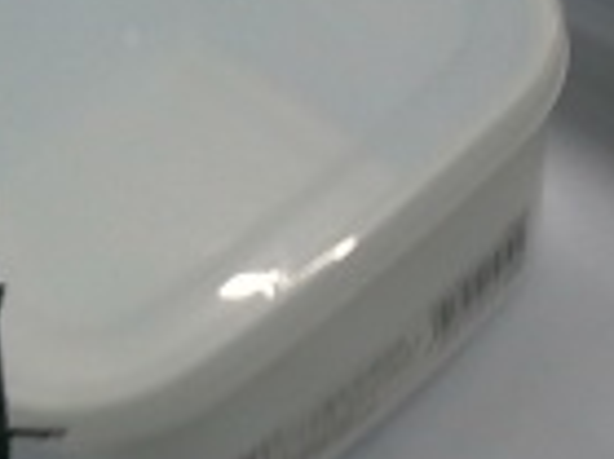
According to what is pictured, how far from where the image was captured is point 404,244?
137 millimetres

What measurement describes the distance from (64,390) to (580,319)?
0.357 feet

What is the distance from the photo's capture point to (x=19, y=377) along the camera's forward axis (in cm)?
12.5

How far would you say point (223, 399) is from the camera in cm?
13.1

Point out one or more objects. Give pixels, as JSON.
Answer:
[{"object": "container", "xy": [183, 139]}]

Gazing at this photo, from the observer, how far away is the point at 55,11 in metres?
0.175

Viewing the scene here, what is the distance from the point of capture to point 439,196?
0.138 meters

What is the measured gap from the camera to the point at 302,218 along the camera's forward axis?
0.439 feet

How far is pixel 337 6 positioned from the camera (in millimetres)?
162

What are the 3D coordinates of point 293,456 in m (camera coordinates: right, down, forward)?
(-0.002, 0.038, 0.161)

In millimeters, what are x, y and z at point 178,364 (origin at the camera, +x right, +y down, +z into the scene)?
(-16, 17, 124)

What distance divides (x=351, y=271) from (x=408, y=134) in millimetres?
23

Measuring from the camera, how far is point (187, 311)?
0.419 ft
